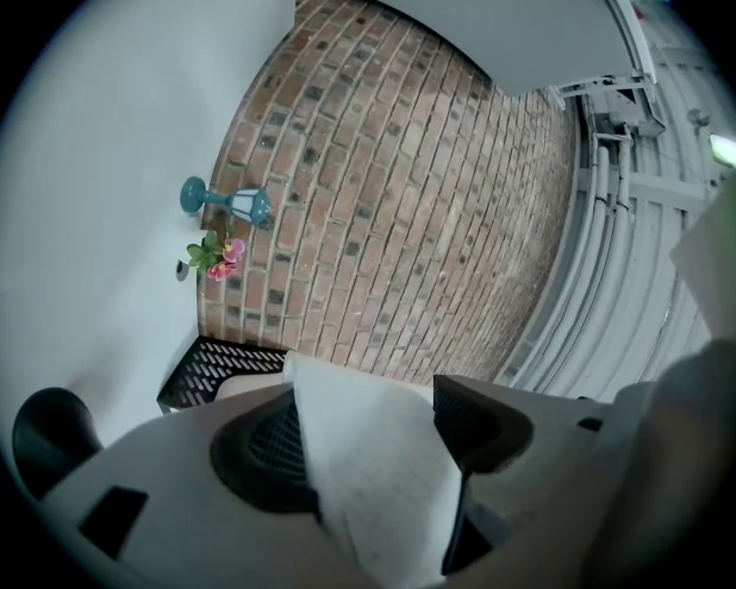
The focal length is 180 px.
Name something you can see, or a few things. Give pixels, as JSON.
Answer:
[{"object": "white shade wall", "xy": [388, 501]}]

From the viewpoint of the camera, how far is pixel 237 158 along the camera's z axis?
0.31 m

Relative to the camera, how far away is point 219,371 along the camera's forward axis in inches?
14.15

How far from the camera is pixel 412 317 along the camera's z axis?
638 millimetres

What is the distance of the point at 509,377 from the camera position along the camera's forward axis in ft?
3.73

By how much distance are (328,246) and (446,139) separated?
50.1 centimetres

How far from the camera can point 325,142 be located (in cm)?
35.5

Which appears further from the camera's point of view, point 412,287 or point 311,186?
point 412,287

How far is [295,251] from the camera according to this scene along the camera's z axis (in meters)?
0.44

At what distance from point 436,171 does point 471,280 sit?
1.419 feet

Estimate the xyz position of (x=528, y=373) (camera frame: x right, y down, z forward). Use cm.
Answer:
(111.7, 56.0, 94.6)

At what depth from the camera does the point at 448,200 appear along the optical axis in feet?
1.67

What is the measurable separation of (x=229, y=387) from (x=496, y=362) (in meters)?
1.45

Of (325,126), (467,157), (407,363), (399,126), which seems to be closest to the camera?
(325,126)

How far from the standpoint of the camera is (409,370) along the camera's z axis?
2.462 feet

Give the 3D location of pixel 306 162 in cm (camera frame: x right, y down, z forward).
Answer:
(-15.0, -31.8, 36.3)

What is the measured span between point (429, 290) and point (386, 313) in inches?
6.90

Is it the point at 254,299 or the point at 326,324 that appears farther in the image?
the point at 326,324
